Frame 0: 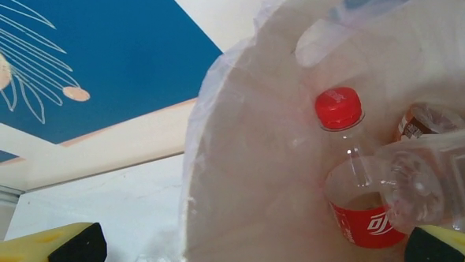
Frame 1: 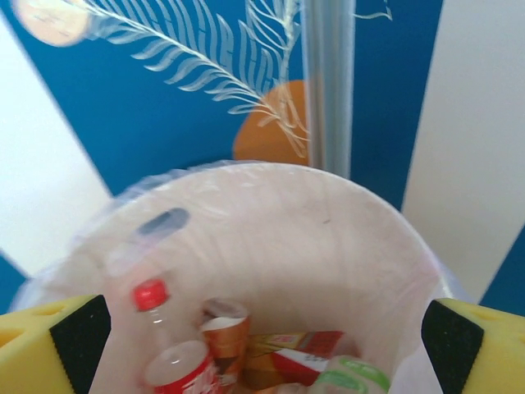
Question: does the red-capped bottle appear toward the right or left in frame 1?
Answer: left

